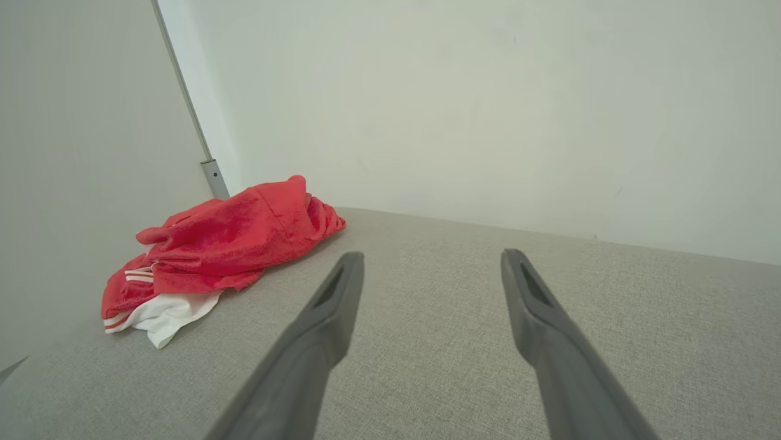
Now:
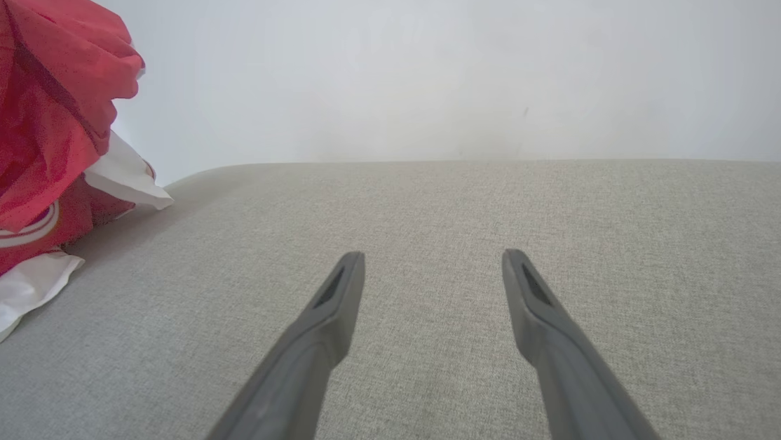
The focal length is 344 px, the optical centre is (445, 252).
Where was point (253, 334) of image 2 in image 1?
[405, 386]
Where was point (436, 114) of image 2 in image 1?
[529, 184]
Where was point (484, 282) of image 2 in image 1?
[618, 374]
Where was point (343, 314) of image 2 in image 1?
on the gripper
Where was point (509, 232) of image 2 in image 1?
[633, 326]
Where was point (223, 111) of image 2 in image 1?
[332, 155]
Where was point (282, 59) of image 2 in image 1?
[395, 119]
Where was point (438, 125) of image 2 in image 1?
[529, 194]
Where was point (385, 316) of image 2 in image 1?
[528, 392]
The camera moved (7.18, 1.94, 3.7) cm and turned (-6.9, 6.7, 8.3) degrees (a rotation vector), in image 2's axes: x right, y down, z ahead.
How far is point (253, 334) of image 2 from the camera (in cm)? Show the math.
Match in image 1: (405, 386)
Lens distortion: small
Without the rotation = (405, 386) rotated by (6.9, -6.7, -8.3) degrees = (383, 349)
Disparity in x = 383 - 253 = 130 px
Pixels from centre = 383 - 445 = -62 px
Depth = (focal length × move right - pixels from centre × move ahead) / disparity = (344 × 7.18 - (-62) × 3.7) / 130 = (2469.92 - (-229.4)) / 130 = 2699.32 / 130 = 20.8 cm
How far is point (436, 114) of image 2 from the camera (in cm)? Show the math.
Match in image 1: (529, 184)
Lens distortion: small
Without the rotation = (529, 184) rotated by (6.9, -6.7, -8.3) degrees = (476, 133)
Disparity in x = 476 - 436 = 40 px
Pixels from centre = 476 - 445 = 31 px
Depth = (focal length × move right - pixels from centre × move ahead) / disparity = (344 × 7.18 - 31 × 3.7) / 40 = (2469.92 - 114.7) / 40 = 2355.22 / 40 = 58.9 cm
